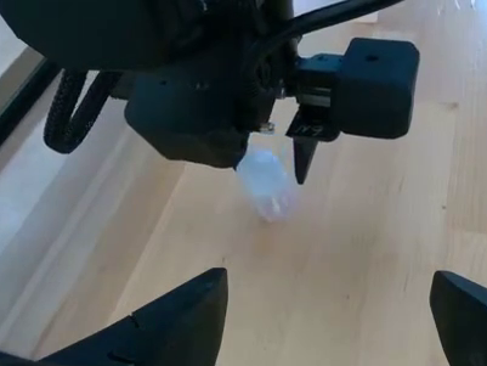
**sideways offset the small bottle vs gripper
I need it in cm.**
Left: 3.0 cm.

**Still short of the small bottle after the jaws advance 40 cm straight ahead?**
No.

